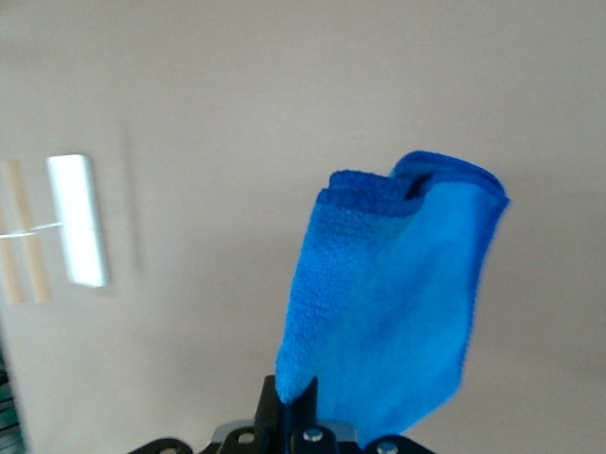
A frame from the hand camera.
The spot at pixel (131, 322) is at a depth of 0.784 m.
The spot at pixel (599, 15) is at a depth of 0.320 m.
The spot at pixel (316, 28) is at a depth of 0.463 m.
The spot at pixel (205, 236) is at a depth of 0.625 m.
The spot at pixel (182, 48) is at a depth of 0.589 m.
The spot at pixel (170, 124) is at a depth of 0.629 m.
